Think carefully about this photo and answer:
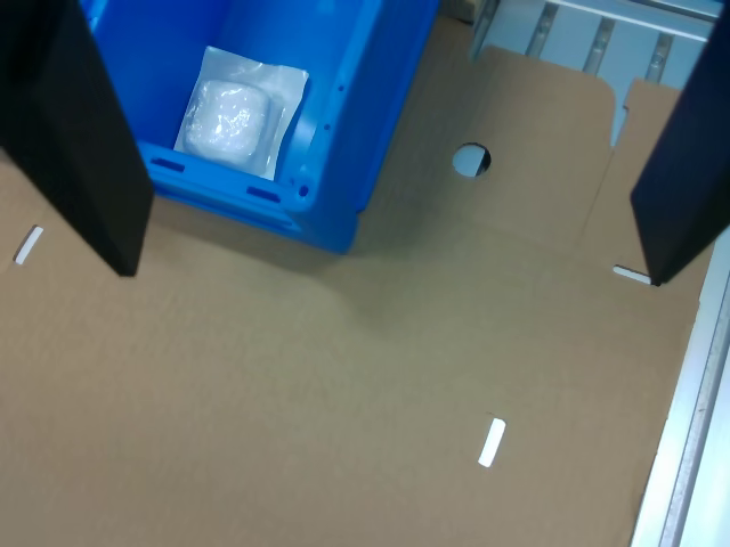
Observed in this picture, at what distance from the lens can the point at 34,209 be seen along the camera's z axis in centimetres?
46.6

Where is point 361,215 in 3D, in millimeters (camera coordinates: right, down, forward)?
(-5, -36, 447)

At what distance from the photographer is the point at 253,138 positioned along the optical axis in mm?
436

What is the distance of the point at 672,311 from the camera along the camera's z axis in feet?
1.35

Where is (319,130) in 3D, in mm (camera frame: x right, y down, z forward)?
(-23, -67, 333)

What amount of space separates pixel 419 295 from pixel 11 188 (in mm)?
281

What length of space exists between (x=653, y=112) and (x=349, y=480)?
0.982 feet

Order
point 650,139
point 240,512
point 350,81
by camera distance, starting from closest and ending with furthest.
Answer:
point 350,81, point 240,512, point 650,139

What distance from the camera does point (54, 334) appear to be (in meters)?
0.43

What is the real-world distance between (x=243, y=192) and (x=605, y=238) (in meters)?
0.22

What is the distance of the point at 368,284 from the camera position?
430mm

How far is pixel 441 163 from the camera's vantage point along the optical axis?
1.496 ft

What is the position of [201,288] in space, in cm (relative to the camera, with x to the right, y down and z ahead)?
(-10.3, 1.1, 43.7)

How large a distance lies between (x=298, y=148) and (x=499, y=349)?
180mm

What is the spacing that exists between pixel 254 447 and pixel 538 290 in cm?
18.9

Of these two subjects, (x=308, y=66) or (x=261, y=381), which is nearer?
(x=261, y=381)

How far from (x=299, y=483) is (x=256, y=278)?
4.97 inches

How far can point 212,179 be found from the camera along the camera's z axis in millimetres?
394

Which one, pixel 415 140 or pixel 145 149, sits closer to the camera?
pixel 145 149

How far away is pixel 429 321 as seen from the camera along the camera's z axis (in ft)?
1.37

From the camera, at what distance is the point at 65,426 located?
0.41 metres

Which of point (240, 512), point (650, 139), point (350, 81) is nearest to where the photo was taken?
point (350, 81)
